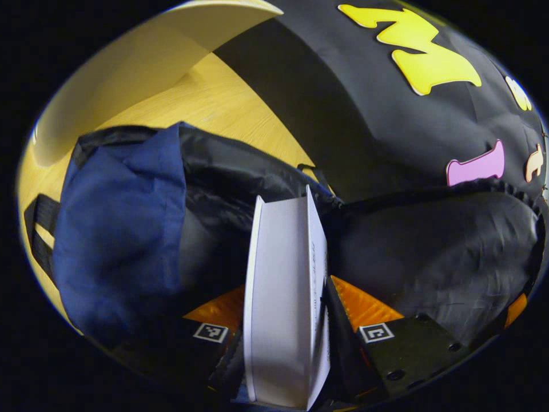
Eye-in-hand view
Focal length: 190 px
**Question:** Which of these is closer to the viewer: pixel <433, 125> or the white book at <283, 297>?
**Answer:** the white book at <283, 297>

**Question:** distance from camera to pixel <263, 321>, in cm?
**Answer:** approx. 8 cm

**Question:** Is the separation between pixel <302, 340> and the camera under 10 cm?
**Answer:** yep

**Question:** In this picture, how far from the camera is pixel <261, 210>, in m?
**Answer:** approx. 0.12 m

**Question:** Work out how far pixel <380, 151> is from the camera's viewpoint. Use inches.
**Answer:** approx. 15 in

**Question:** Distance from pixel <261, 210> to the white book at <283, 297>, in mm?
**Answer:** approx. 67 mm

